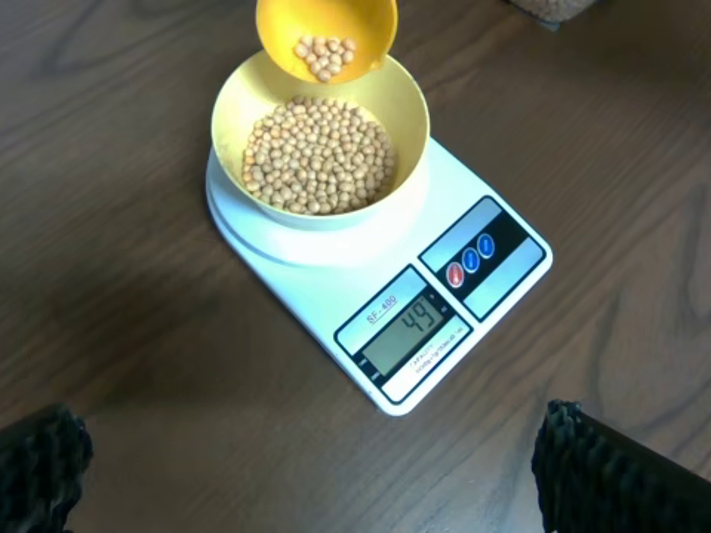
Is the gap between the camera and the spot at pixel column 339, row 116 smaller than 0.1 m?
No.

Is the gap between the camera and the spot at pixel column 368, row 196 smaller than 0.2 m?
No.

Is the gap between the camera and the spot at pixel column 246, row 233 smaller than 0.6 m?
Yes.

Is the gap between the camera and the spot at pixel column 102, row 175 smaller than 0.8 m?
Yes.

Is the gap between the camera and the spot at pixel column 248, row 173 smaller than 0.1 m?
No.

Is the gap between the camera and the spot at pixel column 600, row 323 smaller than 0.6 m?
Yes.

